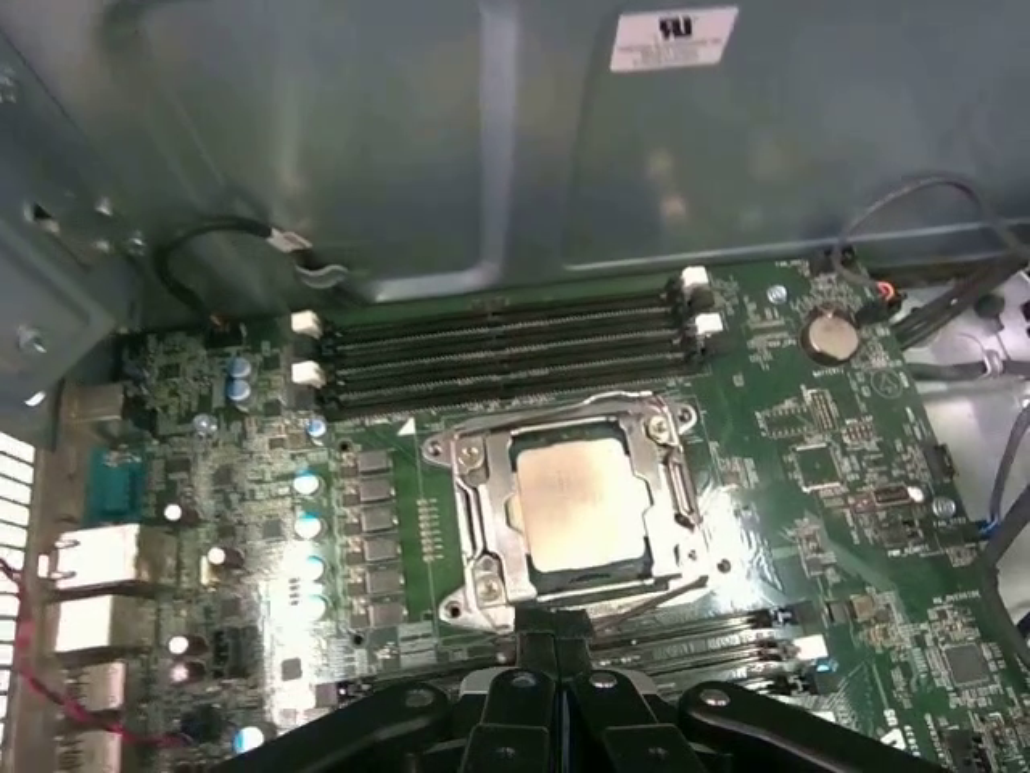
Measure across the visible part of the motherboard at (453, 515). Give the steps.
Real size ~ 32.8 cm
Edge pixels: (82, 516), (979, 515)
Size in pixels = sqrt((979 - 82)**2 + (516 - 515)**2) = 897 px
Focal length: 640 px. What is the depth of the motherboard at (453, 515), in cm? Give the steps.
Distance from the camera = focal length * real size / size in pixels = 640 * 32.8 / 897 = 23.4 cm
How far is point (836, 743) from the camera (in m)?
0.096
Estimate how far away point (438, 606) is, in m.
0.215
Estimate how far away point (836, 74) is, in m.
0.180
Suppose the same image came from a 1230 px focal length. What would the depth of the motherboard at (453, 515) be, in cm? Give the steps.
Distance from the camera = focal length * real size / size in pixels = 1230 * 32.8 / 897 = 45.0 cm
